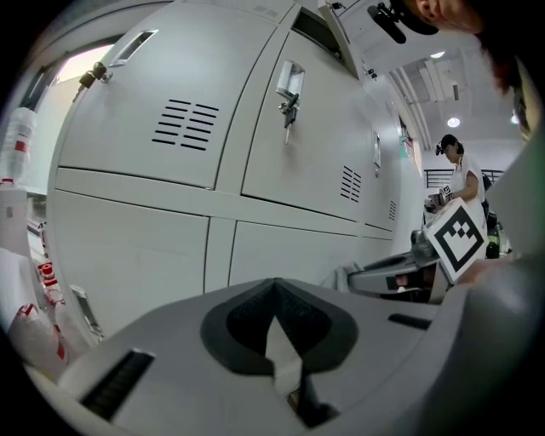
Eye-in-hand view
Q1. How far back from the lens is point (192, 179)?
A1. Judging by eye, point (192, 179) is 12.4 centimeters from the camera.

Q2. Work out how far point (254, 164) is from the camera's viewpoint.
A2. Seen from the camera, point (254, 164) lies at a depth of 15.1 centimeters.

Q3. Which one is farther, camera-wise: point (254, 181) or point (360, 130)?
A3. Between point (254, 181) and point (360, 130), the greater distance from the camera belongs to point (360, 130).

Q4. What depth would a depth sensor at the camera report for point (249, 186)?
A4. The z-distance from the camera to point (249, 186) is 15.1 centimeters.

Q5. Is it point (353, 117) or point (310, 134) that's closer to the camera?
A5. Of the two, point (353, 117) and point (310, 134), the one nearest the camera is point (310, 134).

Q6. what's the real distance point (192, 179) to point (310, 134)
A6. The distance from point (192, 179) to point (310, 134) is 18.3 centimeters.

